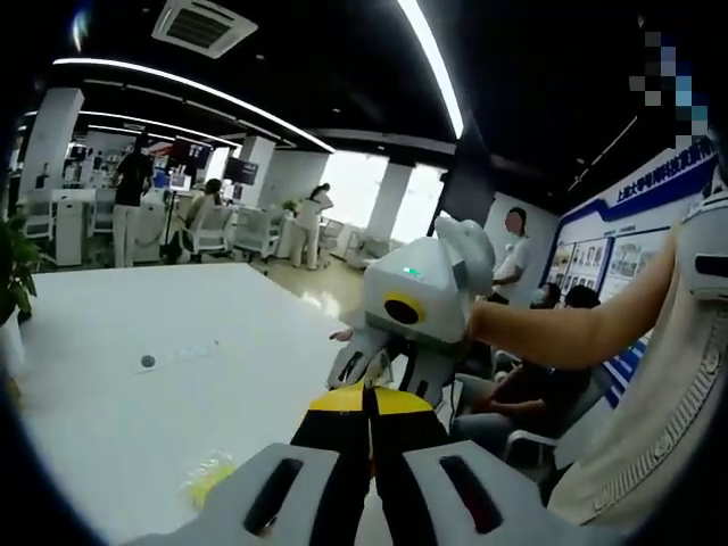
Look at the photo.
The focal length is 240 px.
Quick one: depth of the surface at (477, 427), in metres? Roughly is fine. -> 0.8
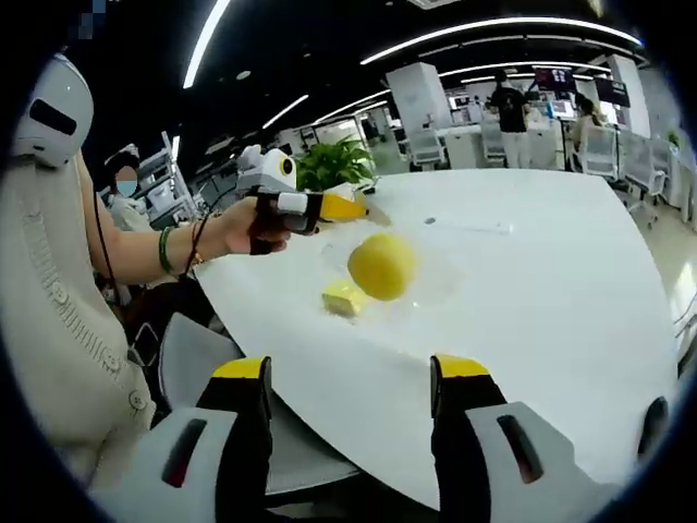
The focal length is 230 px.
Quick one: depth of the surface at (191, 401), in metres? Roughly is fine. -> 0.2
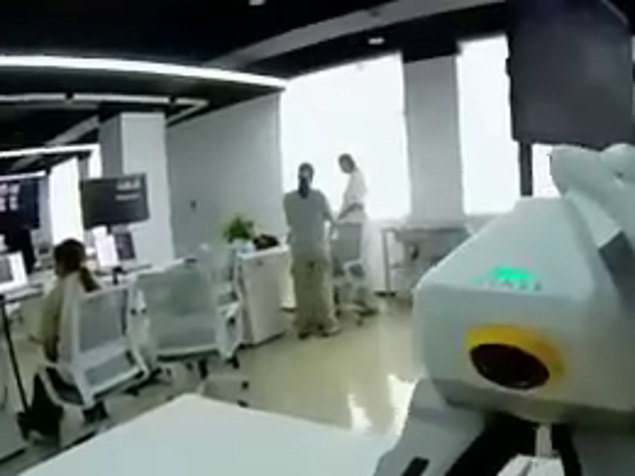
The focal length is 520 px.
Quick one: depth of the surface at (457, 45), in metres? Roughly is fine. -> 4.9
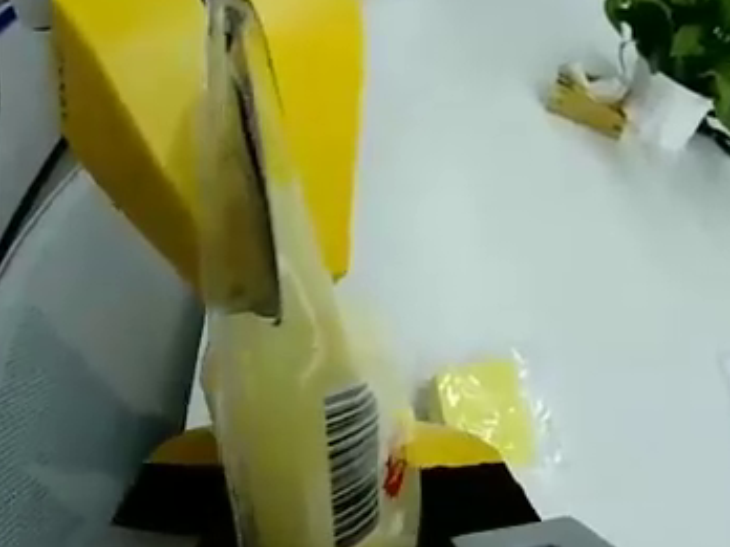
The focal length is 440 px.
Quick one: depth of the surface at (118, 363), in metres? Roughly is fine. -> 0.3
